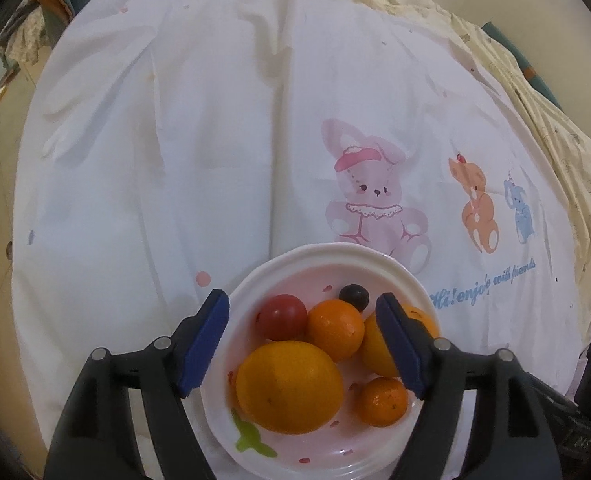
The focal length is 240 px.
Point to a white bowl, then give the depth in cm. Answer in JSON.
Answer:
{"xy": [261, 278], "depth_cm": 15.3}

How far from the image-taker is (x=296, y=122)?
199 mm

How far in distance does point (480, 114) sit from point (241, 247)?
1.648 feet

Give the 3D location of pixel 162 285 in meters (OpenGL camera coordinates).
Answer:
(-0.085, -0.030, -0.137)

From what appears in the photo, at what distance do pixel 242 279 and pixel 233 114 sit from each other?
135 millimetres

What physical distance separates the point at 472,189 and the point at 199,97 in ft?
1.097

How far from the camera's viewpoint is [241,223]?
16.7 cm

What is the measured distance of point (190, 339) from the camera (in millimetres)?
78

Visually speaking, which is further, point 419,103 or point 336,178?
point 419,103

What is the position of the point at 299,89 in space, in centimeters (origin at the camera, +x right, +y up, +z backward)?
(0.3, 14.6, -20.3)

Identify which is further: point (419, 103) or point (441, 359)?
point (419, 103)

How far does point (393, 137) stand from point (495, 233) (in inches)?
7.89

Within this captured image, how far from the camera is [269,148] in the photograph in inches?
7.22

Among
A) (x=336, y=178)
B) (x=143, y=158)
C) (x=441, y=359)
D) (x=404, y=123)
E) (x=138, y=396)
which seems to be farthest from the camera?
(x=404, y=123)

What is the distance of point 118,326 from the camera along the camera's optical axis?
11.6 cm

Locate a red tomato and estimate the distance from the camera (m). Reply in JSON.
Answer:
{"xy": [282, 317], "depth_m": 0.146}

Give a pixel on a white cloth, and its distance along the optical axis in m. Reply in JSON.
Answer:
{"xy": [182, 156], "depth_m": 0.159}

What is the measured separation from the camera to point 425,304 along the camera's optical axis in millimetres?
184

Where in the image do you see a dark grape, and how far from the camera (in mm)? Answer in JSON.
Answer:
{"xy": [353, 296], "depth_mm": 172}

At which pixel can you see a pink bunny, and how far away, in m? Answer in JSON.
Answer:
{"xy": [373, 211], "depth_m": 0.207}

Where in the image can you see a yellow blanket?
[536, 98]

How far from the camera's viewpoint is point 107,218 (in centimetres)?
12.8

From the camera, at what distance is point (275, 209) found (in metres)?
0.177
